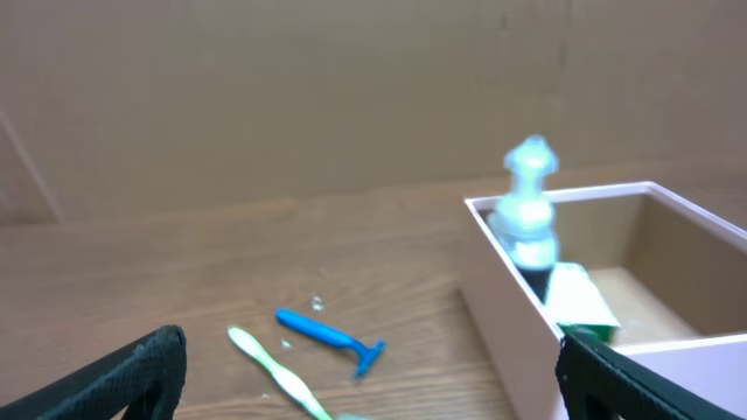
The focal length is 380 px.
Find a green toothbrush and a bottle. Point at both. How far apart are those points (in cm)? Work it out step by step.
Green toothbrush: pixel (288, 380), depth ≈ 30.0 cm
Bottle: pixel (522, 217), depth ≈ 27.8 cm
Gap across the image ≈ 21.9 cm
Depth gap = 30.0 − 27.8 = 2.2 cm
Distance = √(gap across the image² + depth gap²) = √(21.9² + 2.2²) = 22.0 cm
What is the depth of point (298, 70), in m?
0.537
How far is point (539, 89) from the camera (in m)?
0.598
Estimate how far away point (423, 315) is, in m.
0.369
